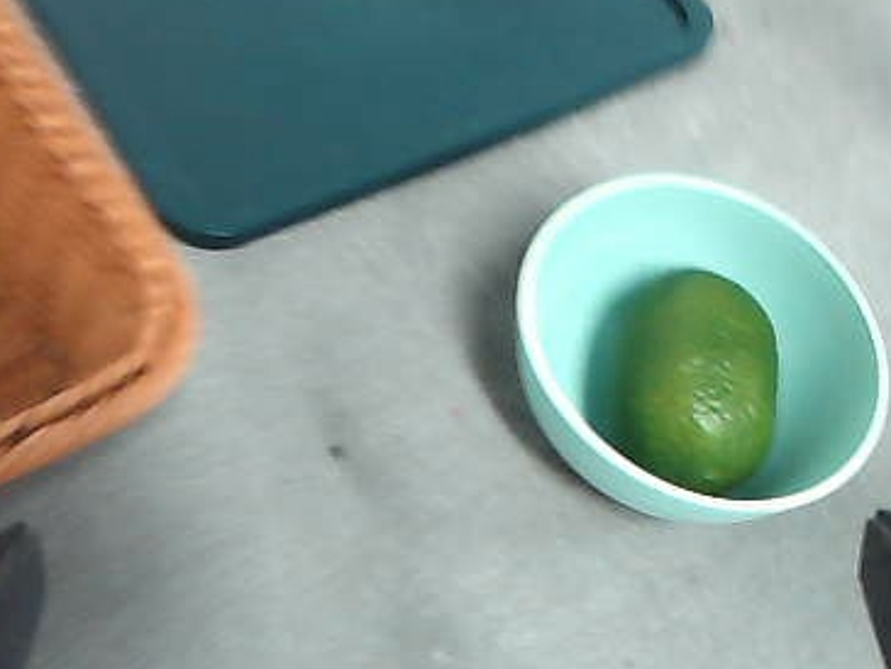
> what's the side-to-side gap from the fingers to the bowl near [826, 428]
4.6 in right to line up with the bowl near [826, 428].
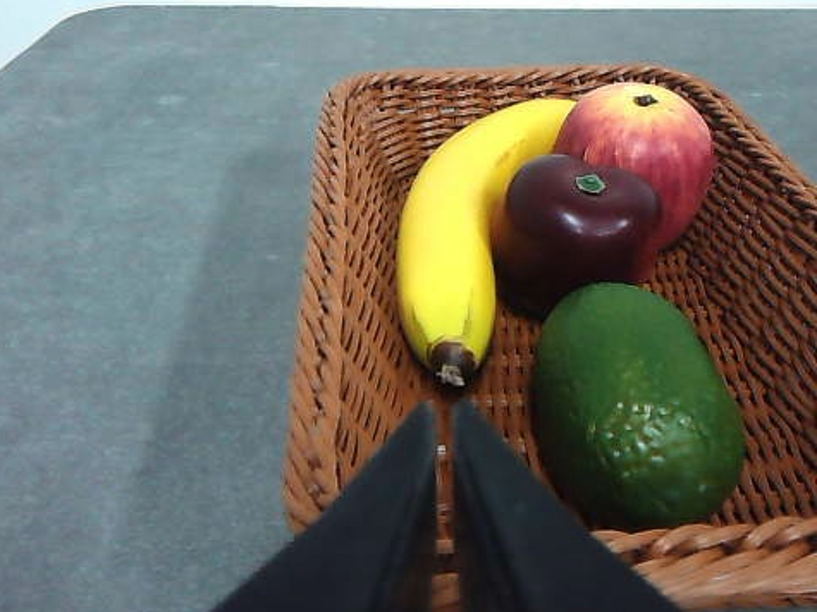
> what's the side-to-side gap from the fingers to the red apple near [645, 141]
3.2 in right to line up with the red apple near [645, 141].
